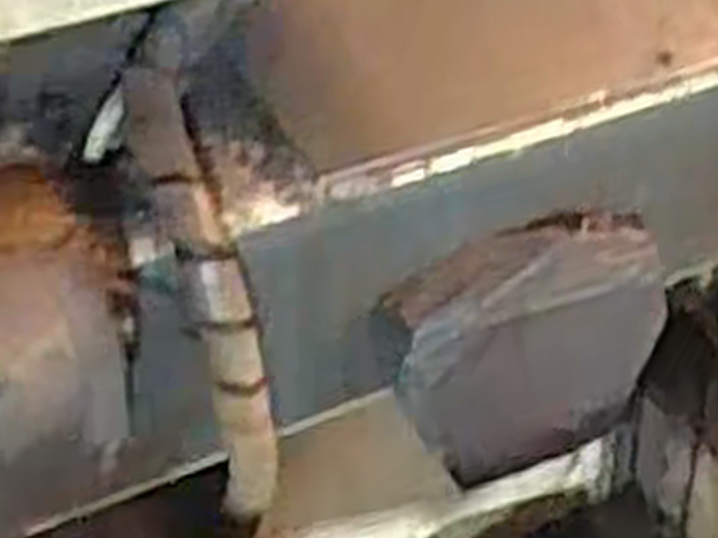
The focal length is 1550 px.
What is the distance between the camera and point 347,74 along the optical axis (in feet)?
1.60

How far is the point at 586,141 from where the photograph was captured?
45.2 cm

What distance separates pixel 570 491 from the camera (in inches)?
27.16

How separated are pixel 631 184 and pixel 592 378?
0.06 meters

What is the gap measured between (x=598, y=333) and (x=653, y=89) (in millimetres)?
75

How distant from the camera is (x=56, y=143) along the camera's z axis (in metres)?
0.44

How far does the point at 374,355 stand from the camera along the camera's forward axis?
46.6 cm

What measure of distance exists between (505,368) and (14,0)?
0.652 ft

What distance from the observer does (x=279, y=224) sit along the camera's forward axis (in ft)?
1.37

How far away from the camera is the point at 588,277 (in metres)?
0.45

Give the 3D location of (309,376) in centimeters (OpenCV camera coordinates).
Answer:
(-1.4, 3.2, 46.1)

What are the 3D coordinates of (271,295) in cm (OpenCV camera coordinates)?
(-2.4, 0.7, 43.3)

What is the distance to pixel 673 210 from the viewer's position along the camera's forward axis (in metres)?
0.49

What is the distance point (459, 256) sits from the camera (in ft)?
1.49

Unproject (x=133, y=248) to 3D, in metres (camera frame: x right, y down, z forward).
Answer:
(-0.058, -0.006, 0.403)

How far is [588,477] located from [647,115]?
27.5 centimetres

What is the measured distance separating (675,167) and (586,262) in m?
0.05
